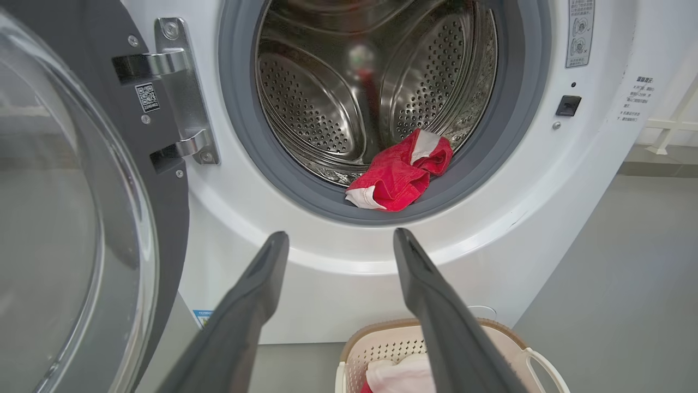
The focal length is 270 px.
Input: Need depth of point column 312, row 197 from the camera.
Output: 12.4 in.
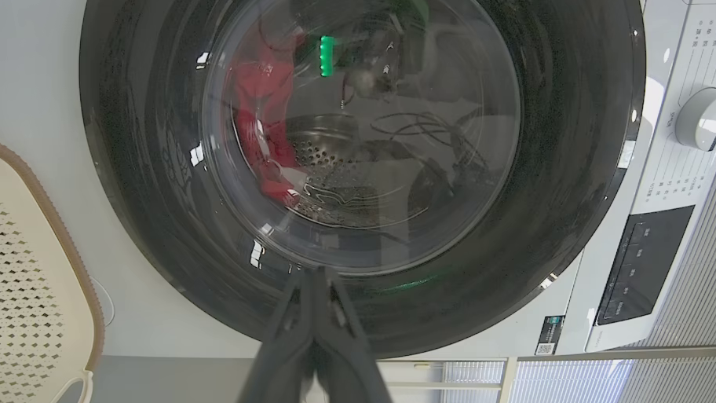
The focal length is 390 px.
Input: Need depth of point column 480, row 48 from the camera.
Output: 12.6 in.
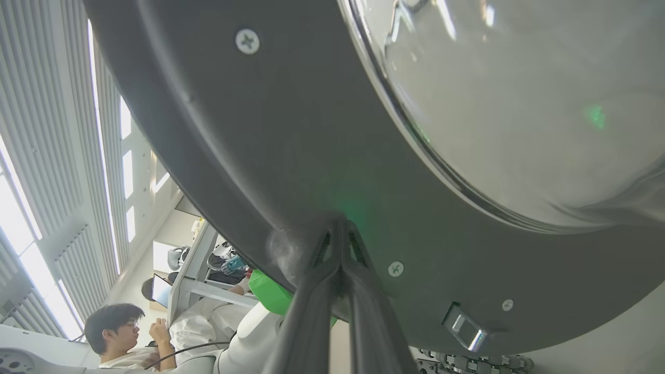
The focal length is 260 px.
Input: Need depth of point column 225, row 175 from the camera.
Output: 4.2 in.
